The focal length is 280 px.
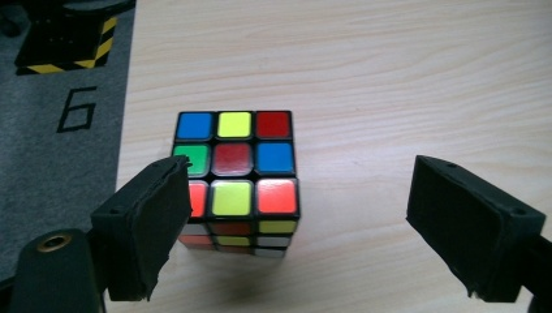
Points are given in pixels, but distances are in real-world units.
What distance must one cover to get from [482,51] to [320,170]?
0.199 meters

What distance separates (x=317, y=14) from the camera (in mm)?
279

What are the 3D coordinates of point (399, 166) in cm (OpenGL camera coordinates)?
(8.2, -0.6, -18.9)

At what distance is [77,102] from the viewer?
3.516 ft

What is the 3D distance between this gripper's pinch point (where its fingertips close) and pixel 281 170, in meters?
0.011

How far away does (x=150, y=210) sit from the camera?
0.070m

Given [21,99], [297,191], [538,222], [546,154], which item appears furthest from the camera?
[21,99]

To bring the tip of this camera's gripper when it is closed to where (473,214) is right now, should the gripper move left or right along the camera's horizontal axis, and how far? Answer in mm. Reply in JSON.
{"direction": "right", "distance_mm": 40}

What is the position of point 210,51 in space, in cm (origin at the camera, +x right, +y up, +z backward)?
(-5.8, 9.3, -24.9)

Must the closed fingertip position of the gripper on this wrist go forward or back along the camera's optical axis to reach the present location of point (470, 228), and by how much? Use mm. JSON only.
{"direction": "back", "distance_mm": 43}

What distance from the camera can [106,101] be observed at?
1.073 metres

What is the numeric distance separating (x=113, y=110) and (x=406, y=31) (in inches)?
42.13

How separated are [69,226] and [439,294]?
0.967 metres

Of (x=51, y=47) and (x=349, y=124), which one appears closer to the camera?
(x=349, y=124)

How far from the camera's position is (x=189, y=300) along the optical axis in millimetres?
145

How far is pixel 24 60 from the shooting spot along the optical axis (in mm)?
1187

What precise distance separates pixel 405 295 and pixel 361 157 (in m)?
0.086

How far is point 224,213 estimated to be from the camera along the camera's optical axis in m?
0.112

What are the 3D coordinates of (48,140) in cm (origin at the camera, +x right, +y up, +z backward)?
(-79.4, 5.8, -98.0)

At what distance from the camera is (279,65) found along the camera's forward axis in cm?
24.0

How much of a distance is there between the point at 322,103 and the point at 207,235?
0.135 m

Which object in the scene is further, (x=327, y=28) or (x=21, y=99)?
(x=21, y=99)

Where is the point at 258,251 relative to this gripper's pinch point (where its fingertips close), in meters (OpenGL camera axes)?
(-0.019, -0.042, -0.035)

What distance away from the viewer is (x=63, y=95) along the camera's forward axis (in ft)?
3.571

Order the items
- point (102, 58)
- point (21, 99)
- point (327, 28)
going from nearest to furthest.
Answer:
point (327, 28) → point (21, 99) → point (102, 58)

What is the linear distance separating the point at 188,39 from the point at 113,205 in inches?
9.02

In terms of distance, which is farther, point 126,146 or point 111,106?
point 111,106
